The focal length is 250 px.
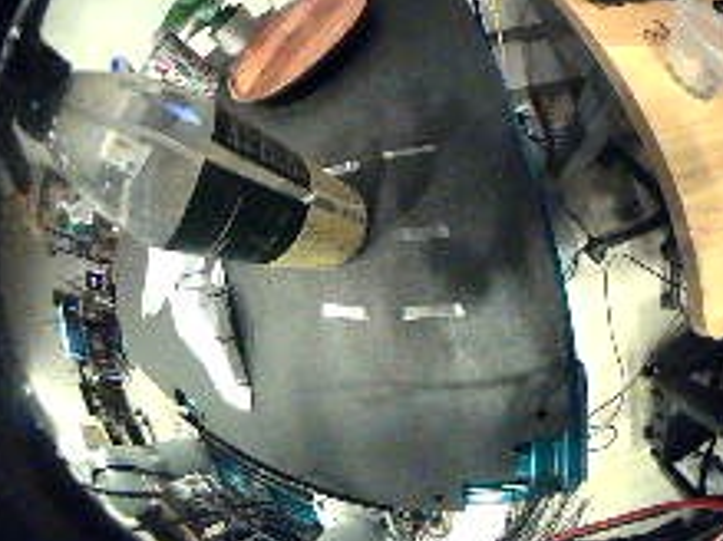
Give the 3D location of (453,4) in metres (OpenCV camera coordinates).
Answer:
(0.097, -0.335, 0.178)

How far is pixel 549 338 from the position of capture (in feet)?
0.495

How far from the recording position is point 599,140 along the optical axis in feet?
1.024

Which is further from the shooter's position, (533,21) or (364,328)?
(533,21)

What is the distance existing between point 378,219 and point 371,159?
0.061m

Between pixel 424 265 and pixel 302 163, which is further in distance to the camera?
pixel 424 265

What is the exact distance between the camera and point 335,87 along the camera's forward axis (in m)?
0.254

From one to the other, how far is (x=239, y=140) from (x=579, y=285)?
1.073 metres

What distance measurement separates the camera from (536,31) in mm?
386

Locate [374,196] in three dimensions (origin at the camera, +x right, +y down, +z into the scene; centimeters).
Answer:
(1.1, -6.7, 21.9)

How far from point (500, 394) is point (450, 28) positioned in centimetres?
38.3

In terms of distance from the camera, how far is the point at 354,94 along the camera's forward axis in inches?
9.38

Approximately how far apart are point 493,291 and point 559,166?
62.2cm

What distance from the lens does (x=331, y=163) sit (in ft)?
0.805

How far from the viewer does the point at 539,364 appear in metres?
0.155

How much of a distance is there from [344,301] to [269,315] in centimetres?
10.3

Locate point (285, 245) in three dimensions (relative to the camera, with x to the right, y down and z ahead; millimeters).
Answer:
(-46, -13, 151)

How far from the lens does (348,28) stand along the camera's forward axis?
202 mm

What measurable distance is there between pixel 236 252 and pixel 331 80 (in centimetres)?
25.9

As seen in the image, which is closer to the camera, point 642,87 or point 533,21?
point 642,87

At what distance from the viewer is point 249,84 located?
0.293 metres
